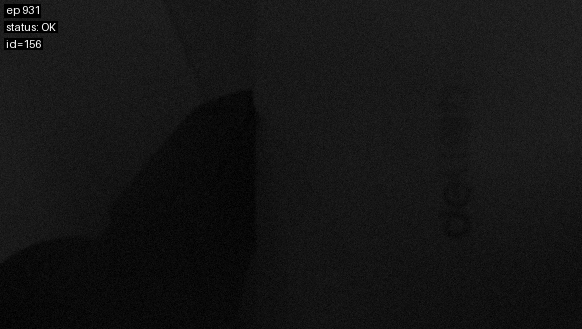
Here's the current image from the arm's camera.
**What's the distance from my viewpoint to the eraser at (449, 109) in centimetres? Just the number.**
8.2

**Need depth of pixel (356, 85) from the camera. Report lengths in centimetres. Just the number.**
8.6

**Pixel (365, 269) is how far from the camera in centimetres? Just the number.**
8.2

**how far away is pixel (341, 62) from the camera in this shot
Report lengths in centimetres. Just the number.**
8.7

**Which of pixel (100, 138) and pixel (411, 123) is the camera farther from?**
pixel (100, 138)

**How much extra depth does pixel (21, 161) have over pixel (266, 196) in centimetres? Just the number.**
6.8

